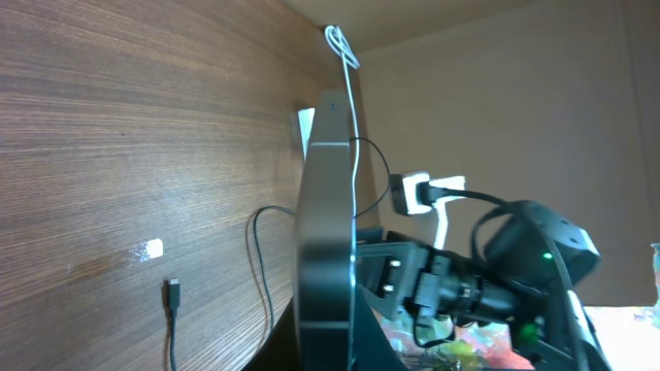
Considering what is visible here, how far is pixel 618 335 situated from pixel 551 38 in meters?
1.63

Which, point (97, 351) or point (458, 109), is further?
point (458, 109)

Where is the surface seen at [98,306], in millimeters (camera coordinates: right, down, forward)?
(-202, 105, 287)

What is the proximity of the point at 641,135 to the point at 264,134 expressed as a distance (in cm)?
85.8

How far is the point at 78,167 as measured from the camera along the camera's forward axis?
11.23 inches

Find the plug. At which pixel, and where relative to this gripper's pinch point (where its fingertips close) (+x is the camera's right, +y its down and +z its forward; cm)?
[172, 294], offset (-16.6, 8.0, 25.5)

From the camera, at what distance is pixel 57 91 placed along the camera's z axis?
0.28m

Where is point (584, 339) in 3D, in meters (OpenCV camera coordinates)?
(0.214, 0.129, 0.278)

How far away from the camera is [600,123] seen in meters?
0.79

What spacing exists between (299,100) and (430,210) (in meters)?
0.42

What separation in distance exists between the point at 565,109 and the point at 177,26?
0.87m

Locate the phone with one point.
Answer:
(329, 206)

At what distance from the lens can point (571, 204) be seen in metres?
0.82

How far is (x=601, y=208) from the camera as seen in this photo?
79.9 centimetres

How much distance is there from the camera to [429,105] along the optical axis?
93.9cm

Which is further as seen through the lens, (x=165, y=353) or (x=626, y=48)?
(x=626, y=48)

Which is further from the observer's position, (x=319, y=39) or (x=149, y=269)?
(x=319, y=39)

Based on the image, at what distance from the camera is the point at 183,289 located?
1.203 feet

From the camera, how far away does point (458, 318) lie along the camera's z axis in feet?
1.00
